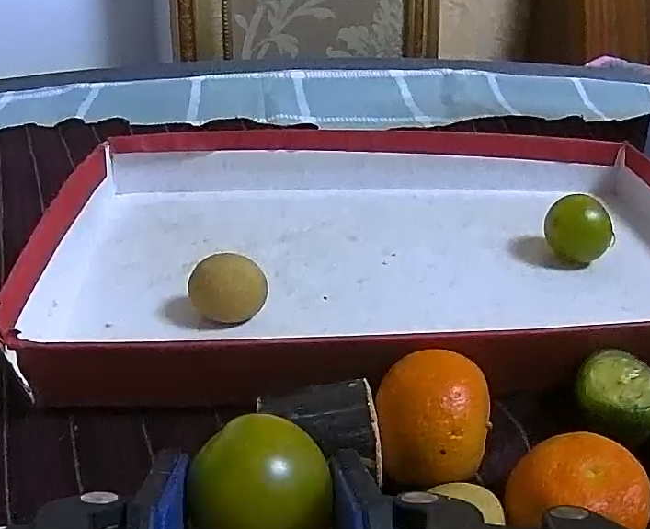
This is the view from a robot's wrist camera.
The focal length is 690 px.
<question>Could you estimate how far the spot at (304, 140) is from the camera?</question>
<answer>Approximately 38.3 centimetres.</answer>
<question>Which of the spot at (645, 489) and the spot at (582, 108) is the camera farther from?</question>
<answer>The spot at (582, 108).</answer>
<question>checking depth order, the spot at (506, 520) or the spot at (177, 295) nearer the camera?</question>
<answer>The spot at (506, 520).</answer>
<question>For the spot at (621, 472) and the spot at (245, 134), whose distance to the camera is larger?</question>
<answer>The spot at (245, 134).</answer>
